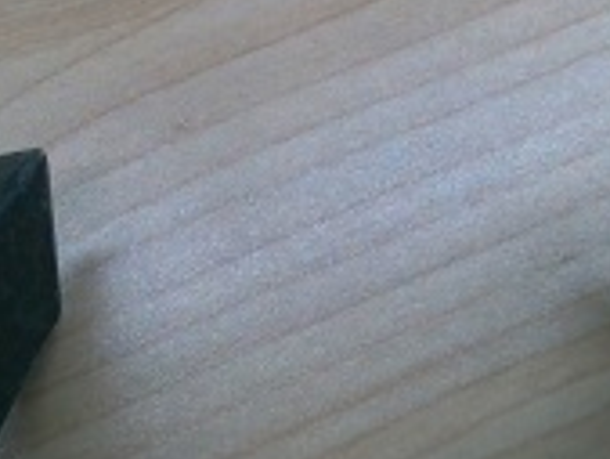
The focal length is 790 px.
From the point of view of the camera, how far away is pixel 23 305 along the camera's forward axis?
0.09m

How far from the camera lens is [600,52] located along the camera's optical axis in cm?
13.2

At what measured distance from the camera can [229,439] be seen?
10.1 centimetres

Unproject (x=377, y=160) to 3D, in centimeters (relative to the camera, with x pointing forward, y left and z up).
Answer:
(12.1, -1.1, 1.1)

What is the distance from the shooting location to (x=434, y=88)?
0.419 ft

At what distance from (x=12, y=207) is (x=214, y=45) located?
60 millimetres

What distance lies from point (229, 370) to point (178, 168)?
0.107ft

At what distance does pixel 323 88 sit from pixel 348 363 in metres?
0.05

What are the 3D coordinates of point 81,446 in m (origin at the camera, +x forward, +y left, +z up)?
(0.100, 0.028, -0.027)

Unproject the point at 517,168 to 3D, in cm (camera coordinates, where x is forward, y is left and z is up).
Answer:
(12.2, -3.3, 1.0)

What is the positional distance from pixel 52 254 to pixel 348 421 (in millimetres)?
44

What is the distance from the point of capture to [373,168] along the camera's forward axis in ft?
0.39

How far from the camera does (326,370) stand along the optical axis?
0.345ft

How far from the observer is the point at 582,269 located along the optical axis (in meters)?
0.11

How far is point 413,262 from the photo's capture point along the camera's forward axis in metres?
0.11

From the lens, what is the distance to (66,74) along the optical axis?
0.13m

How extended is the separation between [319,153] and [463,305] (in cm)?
3.1

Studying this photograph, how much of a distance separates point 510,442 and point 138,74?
7.9 centimetres
